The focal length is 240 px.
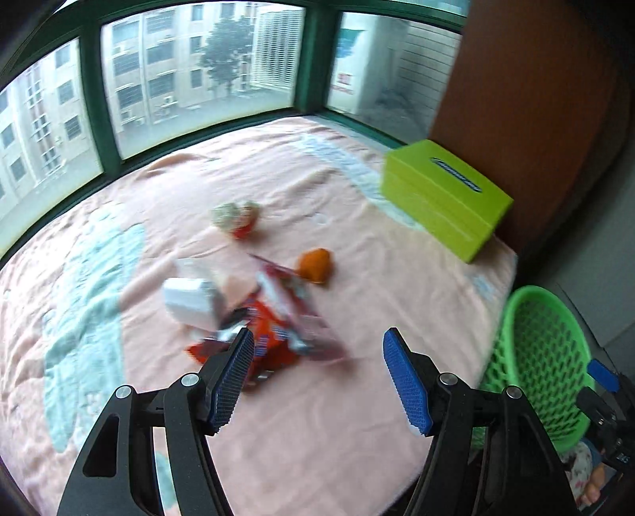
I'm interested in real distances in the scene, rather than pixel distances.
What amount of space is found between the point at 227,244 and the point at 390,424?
0.966 feet

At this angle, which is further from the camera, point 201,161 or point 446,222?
point 201,161

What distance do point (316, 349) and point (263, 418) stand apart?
8.7 cm

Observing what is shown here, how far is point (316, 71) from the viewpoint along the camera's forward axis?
1.913ft

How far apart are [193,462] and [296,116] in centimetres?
82.4

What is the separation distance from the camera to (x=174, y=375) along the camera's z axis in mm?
203

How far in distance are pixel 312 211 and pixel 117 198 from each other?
404 millimetres

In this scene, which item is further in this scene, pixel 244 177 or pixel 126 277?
pixel 244 177

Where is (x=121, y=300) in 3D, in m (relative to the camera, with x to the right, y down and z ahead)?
(-0.251, 0.039, 0.238)

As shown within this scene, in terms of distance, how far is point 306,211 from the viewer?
0.37m

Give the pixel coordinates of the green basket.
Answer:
[544,357]

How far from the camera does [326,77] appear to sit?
2.031ft

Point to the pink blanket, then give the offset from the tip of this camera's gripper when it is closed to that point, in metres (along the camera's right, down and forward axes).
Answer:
[356,253], offset (0.055, -0.057, 0.199)

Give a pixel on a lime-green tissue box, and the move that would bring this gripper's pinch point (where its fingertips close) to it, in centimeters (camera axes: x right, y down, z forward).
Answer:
(445, 198), offset (19.2, -14.1, 18.7)

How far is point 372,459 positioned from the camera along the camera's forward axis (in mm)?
175

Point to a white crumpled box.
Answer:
(191, 302)

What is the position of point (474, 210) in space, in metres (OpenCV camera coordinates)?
(0.224, -0.085, 0.288)

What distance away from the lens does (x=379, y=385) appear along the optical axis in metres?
0.22

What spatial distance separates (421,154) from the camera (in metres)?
0.36

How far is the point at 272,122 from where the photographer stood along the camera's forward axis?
0.61 metres

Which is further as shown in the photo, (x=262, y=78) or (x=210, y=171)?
(x=262, y=78)

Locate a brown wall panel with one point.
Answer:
[535, 99]
